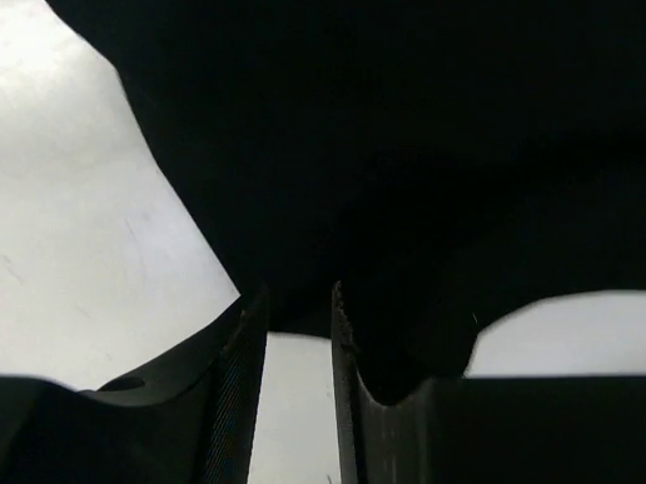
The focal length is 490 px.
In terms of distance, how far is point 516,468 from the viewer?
3.1 cm

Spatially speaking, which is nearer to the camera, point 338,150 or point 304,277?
point 338,150

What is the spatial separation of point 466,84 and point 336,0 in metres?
0.065

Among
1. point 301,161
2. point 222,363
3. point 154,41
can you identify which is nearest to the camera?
point 222,363

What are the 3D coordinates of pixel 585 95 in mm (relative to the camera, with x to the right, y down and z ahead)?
(118, -66, 220)

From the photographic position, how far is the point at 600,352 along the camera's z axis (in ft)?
1.090

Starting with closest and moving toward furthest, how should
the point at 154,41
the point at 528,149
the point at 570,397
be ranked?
1. the point at 570,397
2. the point at 154,41
3. the point at 528,149

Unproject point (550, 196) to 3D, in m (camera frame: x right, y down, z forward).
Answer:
(0.108, -0.022, 0.234)

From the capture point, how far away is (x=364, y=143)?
0.208 meters

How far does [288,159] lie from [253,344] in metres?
0.105

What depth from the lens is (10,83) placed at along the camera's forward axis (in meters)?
0.170

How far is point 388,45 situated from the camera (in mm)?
188

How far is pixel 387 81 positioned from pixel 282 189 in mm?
62

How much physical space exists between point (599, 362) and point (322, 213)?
0.242m

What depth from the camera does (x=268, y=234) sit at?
223 mm

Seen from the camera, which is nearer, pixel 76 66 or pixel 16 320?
pixel 76 66

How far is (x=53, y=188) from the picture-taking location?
0.194 meters

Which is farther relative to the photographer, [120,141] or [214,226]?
[214,226]

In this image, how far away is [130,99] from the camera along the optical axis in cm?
18.1

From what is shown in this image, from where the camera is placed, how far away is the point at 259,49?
18.0 cm

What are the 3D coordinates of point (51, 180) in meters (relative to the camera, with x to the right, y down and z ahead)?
(-0.107, -0.024, 0.192)

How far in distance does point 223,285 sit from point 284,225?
0.044 meters

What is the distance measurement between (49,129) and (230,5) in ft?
0.270
